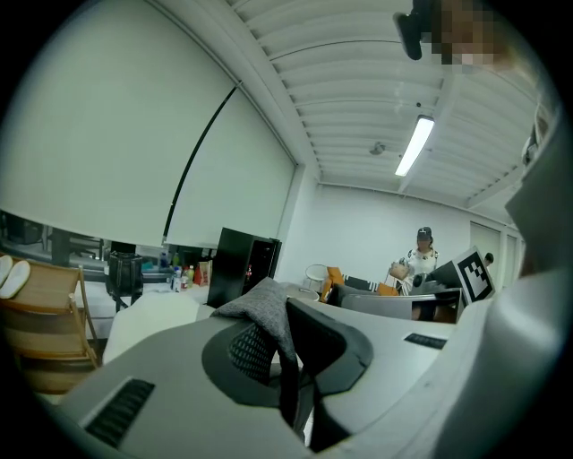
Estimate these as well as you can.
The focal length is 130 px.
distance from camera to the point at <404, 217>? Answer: 2.44 m.
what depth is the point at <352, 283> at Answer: 2.60 m.
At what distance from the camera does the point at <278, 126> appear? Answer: 1.66 m.
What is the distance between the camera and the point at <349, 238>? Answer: 2.84 m.
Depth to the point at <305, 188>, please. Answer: 2.66 m.
